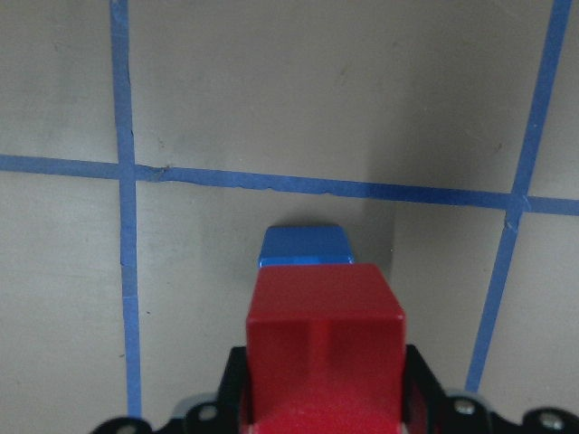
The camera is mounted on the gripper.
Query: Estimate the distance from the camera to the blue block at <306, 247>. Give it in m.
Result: about 0.226 meters
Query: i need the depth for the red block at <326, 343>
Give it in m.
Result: about 0.131 meters
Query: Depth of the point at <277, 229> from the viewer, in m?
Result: about 0.257 meters
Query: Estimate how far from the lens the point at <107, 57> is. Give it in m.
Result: about 0.232 meters
